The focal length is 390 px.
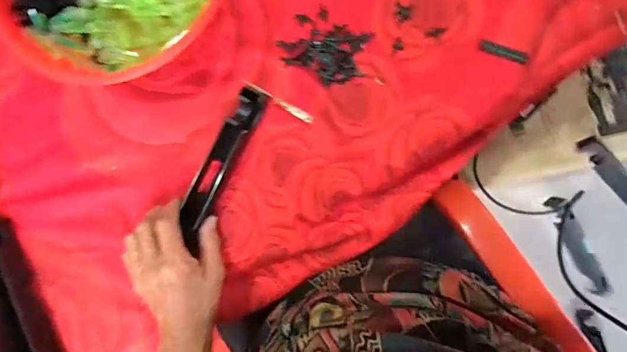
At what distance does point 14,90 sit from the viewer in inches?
16.75

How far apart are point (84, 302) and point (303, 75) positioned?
1.067ft

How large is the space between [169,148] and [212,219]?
0.088m

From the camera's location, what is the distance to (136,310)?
39.3 cm

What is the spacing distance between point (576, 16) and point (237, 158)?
0.348 metres

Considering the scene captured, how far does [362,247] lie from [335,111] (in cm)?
14.9

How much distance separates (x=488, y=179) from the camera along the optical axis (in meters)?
0.686

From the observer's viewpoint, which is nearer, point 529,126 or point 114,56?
point 114,56

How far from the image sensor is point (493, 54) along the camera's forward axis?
37.1cm

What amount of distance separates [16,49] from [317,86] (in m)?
0.310

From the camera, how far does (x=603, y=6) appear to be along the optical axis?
0.352 meters

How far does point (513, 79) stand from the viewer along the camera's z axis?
36.5 cm

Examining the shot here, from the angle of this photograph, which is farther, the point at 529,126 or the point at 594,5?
the point at 529,126

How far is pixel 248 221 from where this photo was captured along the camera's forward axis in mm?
388

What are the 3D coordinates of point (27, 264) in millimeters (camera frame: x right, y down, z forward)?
(-306, 95, 414)

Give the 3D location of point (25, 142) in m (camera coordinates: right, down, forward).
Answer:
(-0.321, -0.037, 0.431)

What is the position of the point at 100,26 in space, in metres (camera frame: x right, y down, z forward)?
(-0.214, -0.150, 0.389)

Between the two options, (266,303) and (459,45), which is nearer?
(459,45)

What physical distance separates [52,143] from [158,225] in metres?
0.186

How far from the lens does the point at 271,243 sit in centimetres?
38.6

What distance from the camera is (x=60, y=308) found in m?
0.404

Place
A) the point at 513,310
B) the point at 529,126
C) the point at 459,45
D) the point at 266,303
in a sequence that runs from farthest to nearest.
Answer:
the point at 529,126 > the point at 266,303 > the point at 459,45 > the point at 513,310

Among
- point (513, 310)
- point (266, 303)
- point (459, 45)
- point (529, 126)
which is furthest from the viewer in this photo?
point (529, 126)
